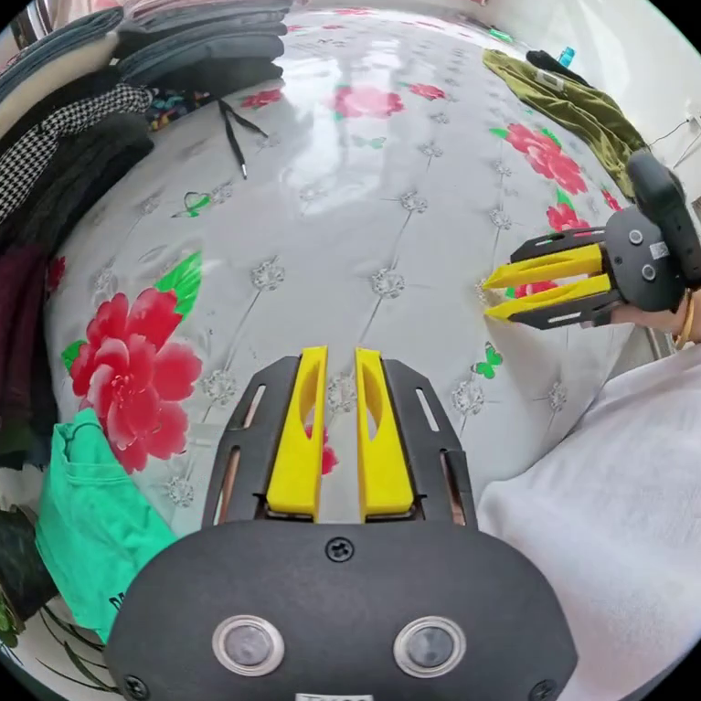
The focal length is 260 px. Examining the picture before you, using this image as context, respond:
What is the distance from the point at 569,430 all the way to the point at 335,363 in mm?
274

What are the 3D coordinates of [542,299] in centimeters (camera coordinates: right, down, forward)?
(16.8, -4.5, 18.6)

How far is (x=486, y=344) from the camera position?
0.235m

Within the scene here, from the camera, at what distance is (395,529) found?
5.0cm

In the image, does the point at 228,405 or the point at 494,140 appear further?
the point at 494,140

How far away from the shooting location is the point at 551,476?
0.612 feet

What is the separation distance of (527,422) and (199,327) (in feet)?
1.118

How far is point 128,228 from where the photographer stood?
24.3cm

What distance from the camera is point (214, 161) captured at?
0.268 m

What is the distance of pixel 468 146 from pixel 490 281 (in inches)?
10.11

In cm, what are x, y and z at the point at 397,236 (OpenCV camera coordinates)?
(5.0, -12.1, 25.5)

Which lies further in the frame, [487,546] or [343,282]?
[343,282]

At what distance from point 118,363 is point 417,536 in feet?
1.034

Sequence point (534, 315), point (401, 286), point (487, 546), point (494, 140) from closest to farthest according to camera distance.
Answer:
point (487, 546) → point (534, 315) → point (401, 286) → point (494, 140)

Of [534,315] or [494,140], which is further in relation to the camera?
[494,140]

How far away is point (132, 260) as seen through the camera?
234 millimetres

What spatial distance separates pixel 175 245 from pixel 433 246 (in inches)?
11.43

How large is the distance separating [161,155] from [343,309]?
41.4cm

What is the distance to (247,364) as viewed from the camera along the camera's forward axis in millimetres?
221

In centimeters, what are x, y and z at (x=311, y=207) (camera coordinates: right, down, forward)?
(-4.3, -15.9, 25.7)

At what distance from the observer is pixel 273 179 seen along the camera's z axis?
10.36 inches

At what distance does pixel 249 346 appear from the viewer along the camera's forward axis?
223 millimetres

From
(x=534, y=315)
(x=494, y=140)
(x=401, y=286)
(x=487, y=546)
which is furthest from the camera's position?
(x=494, y=140)
